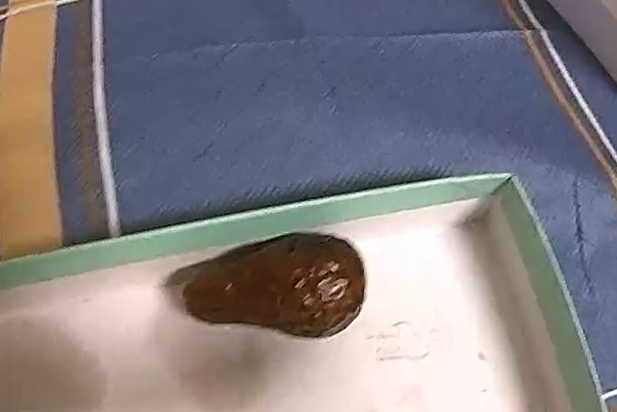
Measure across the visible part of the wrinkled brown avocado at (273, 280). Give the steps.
Real size ~ 2.7 cm
Endpoints: (268, 327), (278, 238)
Apparent size = sqrt((278 - 268)**2 + (327 - 238)**2) = 90 px
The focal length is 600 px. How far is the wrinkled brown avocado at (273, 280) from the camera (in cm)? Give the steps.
Distance from the camera = focal length * real size / apparent size = 600 * 2.7 / 90 = 18.0 cm
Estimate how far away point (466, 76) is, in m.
0.234
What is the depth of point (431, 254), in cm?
20.3
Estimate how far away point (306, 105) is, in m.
0.224
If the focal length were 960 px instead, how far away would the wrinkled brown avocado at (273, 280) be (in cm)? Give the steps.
Distance from the camera = focal length * real size / apparent size = 960 * 2.7 / 90 = 28.8 cm
